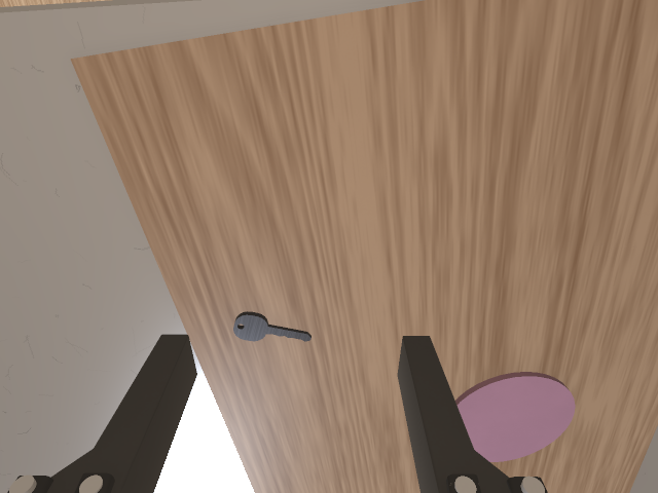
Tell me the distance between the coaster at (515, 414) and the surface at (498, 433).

23 millimeters

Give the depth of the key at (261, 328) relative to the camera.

234 millimeters

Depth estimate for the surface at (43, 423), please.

270 millimeters

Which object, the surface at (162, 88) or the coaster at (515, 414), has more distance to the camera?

the coaster at (515, 414)

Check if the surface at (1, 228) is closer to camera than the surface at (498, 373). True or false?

true

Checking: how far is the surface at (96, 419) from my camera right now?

271 millimeters

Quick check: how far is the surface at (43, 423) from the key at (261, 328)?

175 millimeters

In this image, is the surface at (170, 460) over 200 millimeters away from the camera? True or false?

true

